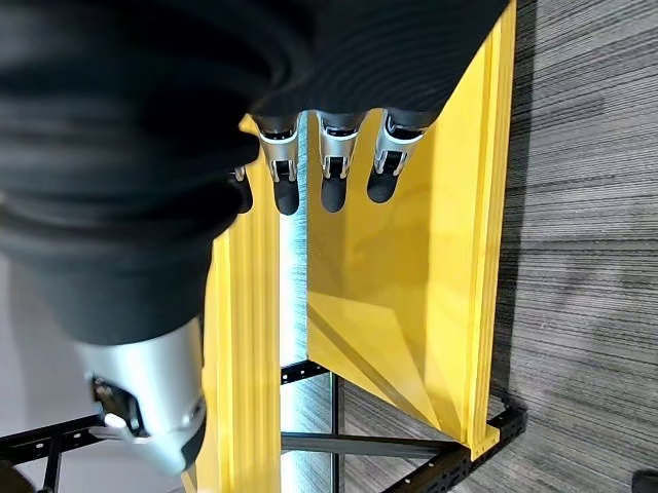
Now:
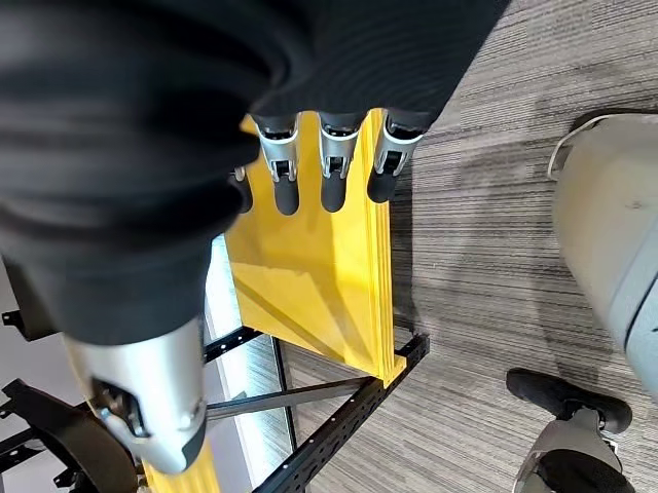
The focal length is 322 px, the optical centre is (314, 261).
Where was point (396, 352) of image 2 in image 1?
[487, 421]
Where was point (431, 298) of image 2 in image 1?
[534, 364]
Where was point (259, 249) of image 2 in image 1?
[341, 279]
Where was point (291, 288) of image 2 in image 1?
[370, 324]
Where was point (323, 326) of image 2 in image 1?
[402, 372]
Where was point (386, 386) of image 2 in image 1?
[473, 458]
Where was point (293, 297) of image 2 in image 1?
[371, 334]
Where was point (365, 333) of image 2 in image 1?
[454, 388]
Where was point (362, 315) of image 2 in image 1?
[453, 366]
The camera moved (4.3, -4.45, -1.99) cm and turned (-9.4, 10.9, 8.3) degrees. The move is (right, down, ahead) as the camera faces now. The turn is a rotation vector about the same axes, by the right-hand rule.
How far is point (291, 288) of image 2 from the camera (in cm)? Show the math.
Match in image 1: (370, 324)
Lens distortion: small
With the camera's turn undone = (370, 324) rotated by (9.4, -10.9, -8.3) degrees = (312, 266)
Shift in y = 266 - 288 = -22 px
Pixels from centre = 266 - 261 = 5 px
Depth = (focal length * move down - pixels from centre * move ahead) / shift = (322 * (-4.45) - 5 * (-1.99)) / (-22) = (-1432.9 - (-9.95)) / (-22) = -1422.95 / (-22) = 64.7 cm
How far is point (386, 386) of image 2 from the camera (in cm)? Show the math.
Match in image 1: (473, 458)
Lens distortion: small
With the camera's turn undone = (473, 458) rotated by (9.4, -10.9, -8.3) degrees = (413, 364)
Shift in x = 413 - 386 = 27 px
Pixels from centre = 413 - 314 = 99 px
Depth = (focal length * move right - pixels from centre * move ahead) / shift = (322 * 4.3 - 99 * (-1.99)) / 27 = (1384.6 - (-197.01)) / 27 = 1581.61 / 27 = 58.6 cm
